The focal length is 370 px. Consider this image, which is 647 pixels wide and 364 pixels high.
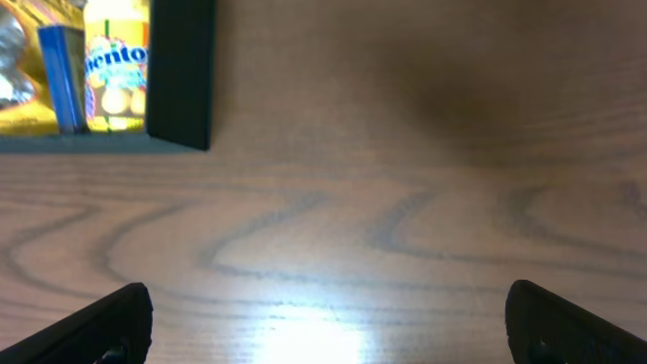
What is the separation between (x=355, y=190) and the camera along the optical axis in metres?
0.28

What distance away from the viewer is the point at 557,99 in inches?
10.24

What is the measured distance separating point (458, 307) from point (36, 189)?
1.203 ft

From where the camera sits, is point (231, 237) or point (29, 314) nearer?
point (231, 237)

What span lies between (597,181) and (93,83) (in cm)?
34.2

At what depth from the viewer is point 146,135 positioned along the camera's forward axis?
0.22 metres

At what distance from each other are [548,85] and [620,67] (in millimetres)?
49

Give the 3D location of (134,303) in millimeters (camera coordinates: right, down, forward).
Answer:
(-47, 30, 89)

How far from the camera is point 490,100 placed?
267mm

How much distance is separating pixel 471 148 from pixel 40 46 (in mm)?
309

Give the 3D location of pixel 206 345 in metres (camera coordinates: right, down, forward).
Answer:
(-0.093, 0.129, 0.289)

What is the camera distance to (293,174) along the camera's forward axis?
0.937ft

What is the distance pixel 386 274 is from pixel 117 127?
0.21 meters

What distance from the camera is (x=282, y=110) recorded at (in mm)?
290

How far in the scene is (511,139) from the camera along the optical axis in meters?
0.26

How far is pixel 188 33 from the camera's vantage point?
0.26 meters

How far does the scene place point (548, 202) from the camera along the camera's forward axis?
0.26 metres

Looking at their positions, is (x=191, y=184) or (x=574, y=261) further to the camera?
(x=191, y=184)

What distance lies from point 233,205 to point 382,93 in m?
0.15

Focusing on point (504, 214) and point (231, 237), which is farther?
point (231, 237)

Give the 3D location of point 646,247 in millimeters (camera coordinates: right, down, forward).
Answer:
(219, 45, 246)
